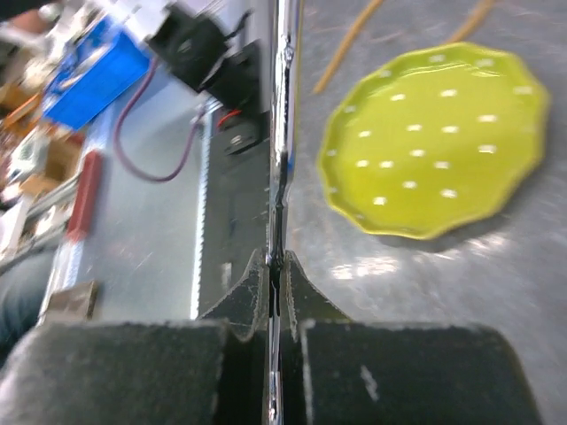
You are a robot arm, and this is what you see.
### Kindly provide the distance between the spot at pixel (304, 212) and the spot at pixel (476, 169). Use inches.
6.9

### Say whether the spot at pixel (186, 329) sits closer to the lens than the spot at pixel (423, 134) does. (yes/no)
Yes

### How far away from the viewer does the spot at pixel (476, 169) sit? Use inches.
11.2

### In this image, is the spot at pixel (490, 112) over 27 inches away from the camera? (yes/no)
No

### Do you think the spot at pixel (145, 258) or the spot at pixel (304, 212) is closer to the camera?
spot at pixel (304, 212)

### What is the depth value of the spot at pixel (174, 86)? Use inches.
26.8

